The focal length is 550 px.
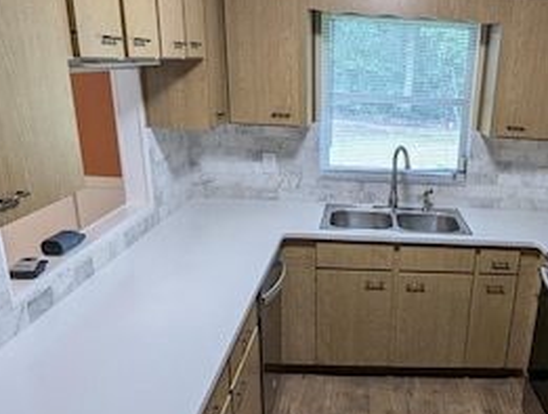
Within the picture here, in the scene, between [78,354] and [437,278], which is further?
[437,278]

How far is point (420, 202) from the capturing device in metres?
3.42

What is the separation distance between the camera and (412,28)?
335 centimetres

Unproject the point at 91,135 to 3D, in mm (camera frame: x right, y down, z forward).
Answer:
(-818, -309, 2995)

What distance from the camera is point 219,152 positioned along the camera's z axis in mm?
3566

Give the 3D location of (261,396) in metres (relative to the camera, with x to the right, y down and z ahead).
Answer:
(-0.04, 0.84, 2.43)

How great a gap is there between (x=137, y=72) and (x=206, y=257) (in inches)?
37.3

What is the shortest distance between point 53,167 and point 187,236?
4.73ft

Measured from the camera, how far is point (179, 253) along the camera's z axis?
2.62 meters

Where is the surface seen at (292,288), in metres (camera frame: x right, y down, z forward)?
(0.13, 0.46, 3.05)

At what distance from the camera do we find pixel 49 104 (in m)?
1.45

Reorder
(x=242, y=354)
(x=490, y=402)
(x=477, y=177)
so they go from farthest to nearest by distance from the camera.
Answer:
(x=477, y=177) > (x=490, y=402) > (x=242, y=354)

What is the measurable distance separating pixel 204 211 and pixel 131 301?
1279mm

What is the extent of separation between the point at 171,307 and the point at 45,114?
0.83 meters

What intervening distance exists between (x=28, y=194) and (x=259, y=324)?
121 cm

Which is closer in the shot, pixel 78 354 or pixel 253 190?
pixel 78 354

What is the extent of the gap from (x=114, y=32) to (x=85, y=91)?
110 centimetres

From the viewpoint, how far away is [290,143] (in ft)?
11.5

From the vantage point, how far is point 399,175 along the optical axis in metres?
3.43

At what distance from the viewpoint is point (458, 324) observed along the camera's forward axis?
9.60ft

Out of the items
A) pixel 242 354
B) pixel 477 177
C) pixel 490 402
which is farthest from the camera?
pixel 477 177

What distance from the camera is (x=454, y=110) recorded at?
340 cm

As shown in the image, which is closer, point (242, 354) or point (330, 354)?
point (242, 354)
